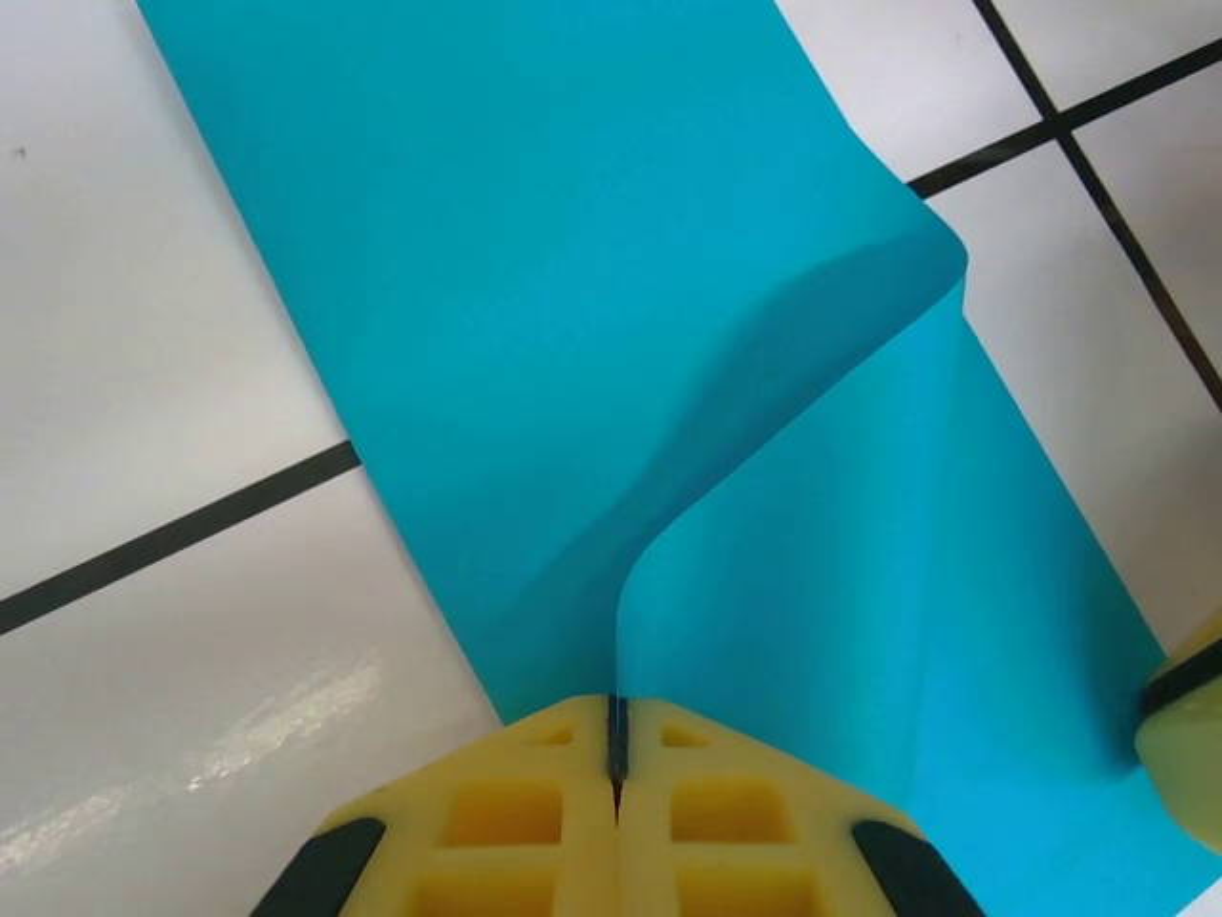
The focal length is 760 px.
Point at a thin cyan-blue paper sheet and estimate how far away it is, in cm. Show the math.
Position in the image: (697, 449)
Opposite edges: (422, 571), (959, 309)
Apparent size = √((959 - 422)² + (571 - 309)²) = 598 px
Physical size ≈ 9.2 cm
Depth = focal length · physical size / apparent size = 760 · 9.2 / 598 = 11.7 cm
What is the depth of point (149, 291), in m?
0.10
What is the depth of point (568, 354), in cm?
11.0
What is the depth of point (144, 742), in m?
0.09
